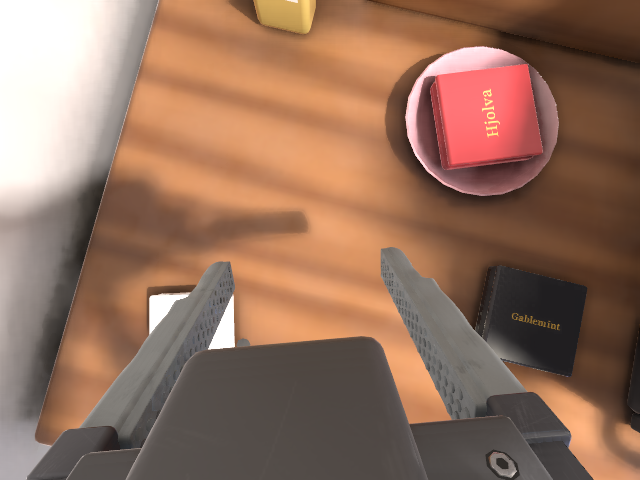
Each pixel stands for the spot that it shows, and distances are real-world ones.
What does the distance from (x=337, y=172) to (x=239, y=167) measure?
8.1cm

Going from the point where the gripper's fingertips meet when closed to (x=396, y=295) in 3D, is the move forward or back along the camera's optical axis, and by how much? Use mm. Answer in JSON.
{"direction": "back", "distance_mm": 32}

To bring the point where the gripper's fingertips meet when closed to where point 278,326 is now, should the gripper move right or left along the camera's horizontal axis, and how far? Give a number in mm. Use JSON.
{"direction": "left", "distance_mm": 26}

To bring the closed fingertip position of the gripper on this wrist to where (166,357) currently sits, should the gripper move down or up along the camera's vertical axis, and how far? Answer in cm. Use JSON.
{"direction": "down", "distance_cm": 2.1}

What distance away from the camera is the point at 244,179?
0.827ft

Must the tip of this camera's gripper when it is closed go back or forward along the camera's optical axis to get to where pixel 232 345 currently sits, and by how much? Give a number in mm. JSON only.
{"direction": "forward", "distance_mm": 67}

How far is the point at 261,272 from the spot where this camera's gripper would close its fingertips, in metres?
0.090

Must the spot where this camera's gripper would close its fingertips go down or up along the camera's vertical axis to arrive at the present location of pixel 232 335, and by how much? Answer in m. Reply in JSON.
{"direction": "down", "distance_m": 0.058}

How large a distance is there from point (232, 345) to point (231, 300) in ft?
0.113

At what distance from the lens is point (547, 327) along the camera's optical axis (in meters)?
0.229

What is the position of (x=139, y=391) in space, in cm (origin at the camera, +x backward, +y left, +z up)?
(-8.2, 4.9, -4.1)

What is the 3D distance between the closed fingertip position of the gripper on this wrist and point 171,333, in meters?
0.078

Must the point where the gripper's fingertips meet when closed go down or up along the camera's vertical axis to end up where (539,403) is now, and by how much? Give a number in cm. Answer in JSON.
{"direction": "down", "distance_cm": 2.1}

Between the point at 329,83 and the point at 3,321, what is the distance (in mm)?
304

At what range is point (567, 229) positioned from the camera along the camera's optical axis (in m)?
0.252

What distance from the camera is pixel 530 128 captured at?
22.5 centimetres

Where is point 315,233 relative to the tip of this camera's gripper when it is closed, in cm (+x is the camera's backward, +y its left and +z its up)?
(-8.2, -0.4, 2.1)

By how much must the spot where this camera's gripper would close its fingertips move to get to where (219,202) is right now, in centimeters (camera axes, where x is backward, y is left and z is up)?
(-8.3, 7.5, 4.6)

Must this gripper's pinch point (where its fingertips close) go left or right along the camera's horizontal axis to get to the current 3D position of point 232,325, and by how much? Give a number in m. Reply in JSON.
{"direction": "left", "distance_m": 0.061}

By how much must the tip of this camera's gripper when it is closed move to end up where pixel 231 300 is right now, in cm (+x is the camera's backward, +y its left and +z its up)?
(-6.9, 6.2, -3.1)
